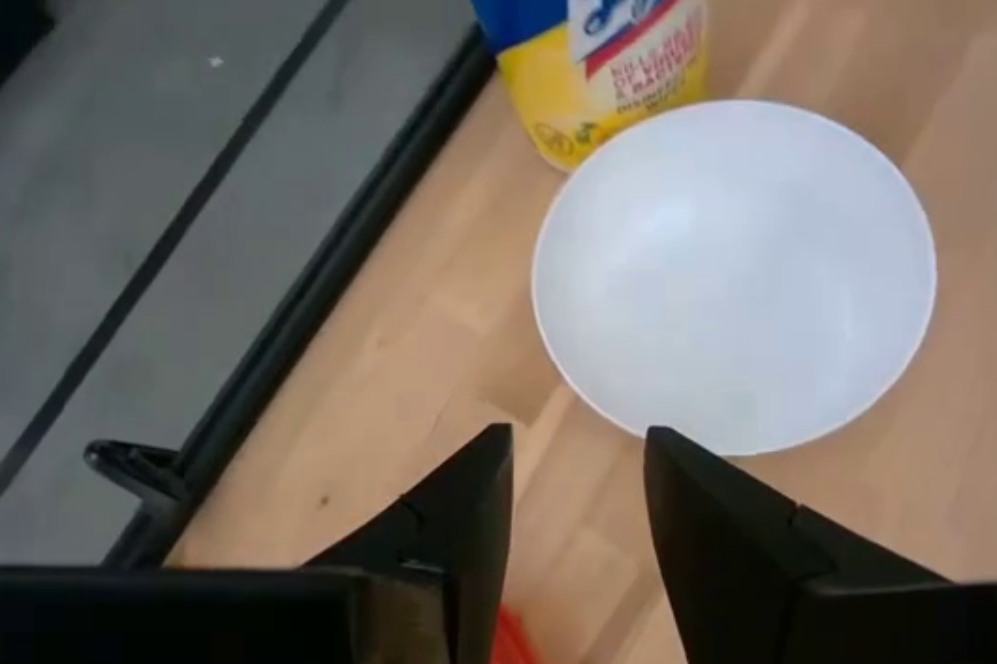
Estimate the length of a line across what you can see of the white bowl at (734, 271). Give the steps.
Physical span ~ 16.0 cm
Opposite edges: (542, 229), (928, 321)
Span in pixels = sqrt((928 - 542)**2 + (321 - 229)**2) = 397 px
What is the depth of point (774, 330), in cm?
27.7
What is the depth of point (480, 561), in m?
0.072
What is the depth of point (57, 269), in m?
1.689
